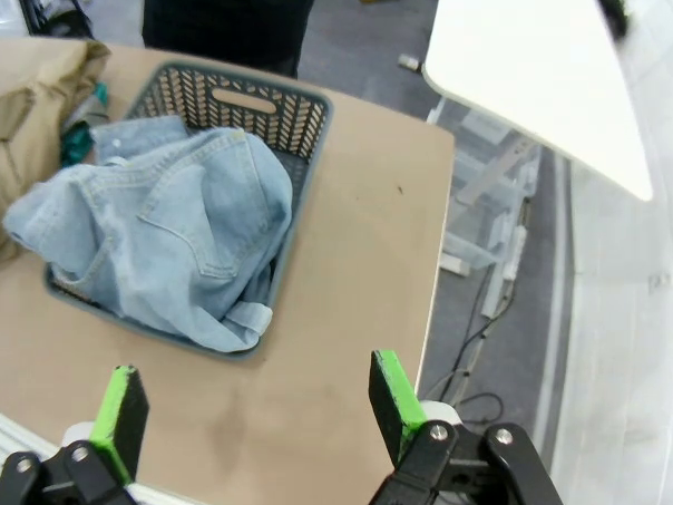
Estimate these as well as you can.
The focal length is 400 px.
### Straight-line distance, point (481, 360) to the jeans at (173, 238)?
53.6in

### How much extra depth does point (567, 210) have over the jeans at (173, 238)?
57.0in

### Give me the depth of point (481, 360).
55.5in

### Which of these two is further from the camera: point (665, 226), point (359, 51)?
point (359, 51)

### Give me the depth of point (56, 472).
2.9in

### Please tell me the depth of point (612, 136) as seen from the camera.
29.4in

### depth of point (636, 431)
35.7in

